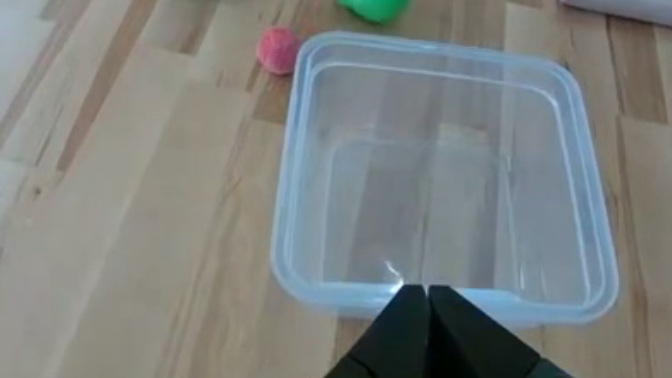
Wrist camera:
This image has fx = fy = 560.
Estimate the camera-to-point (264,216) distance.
about 35.2 centimetres
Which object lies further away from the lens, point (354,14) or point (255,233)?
point (354,14)
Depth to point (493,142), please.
about 39.6 centimetres
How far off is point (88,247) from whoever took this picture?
about 33.3 centimetres
